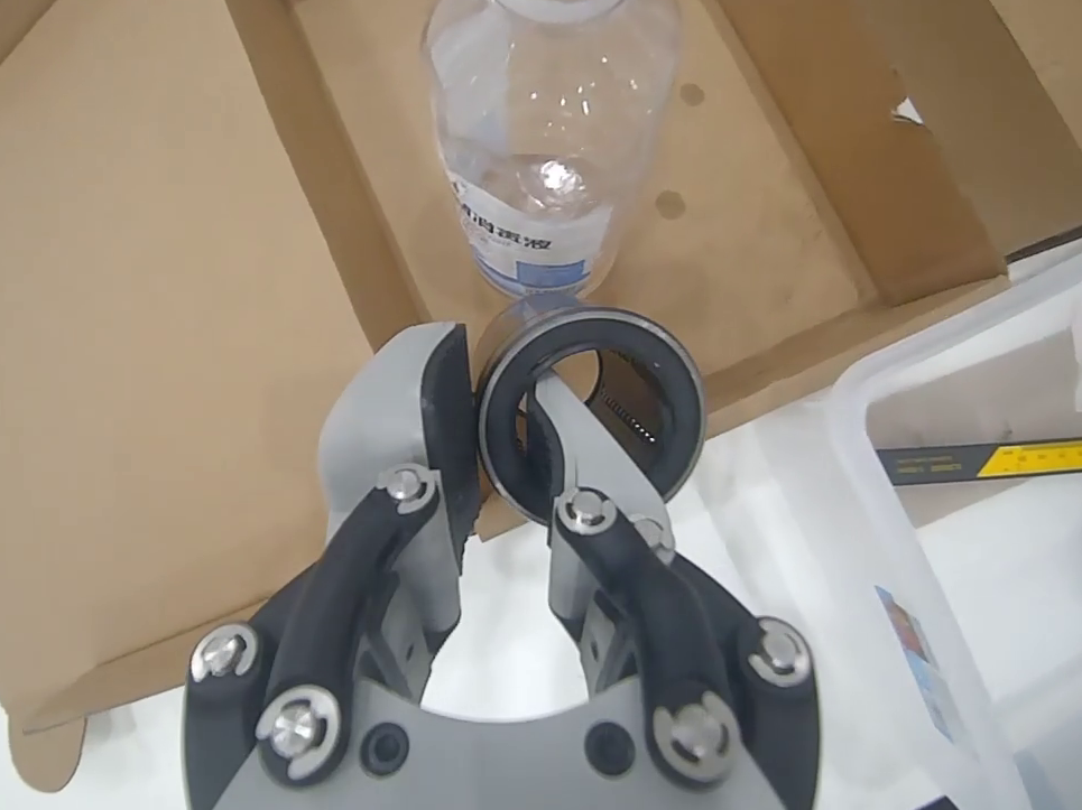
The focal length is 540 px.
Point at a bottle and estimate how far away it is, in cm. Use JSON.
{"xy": [549, 48], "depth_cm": 10.4}
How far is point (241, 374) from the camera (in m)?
0.21
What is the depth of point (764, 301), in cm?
24.6
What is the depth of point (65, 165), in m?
0.24
